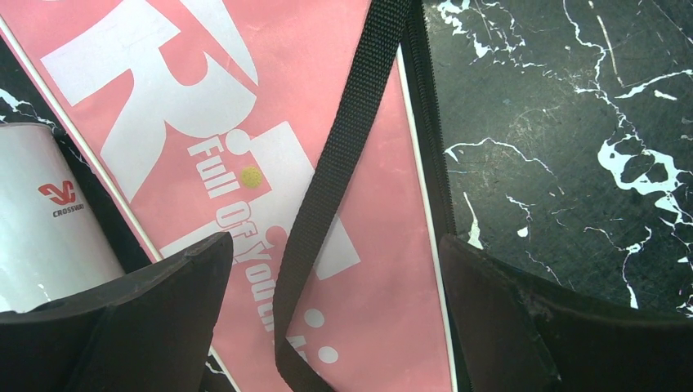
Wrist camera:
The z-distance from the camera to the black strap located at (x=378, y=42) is sixteen centimetres.
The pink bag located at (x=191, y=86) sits eleven centimetres from the gripper's fingertips.
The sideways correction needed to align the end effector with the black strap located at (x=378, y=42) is two centimetres right.
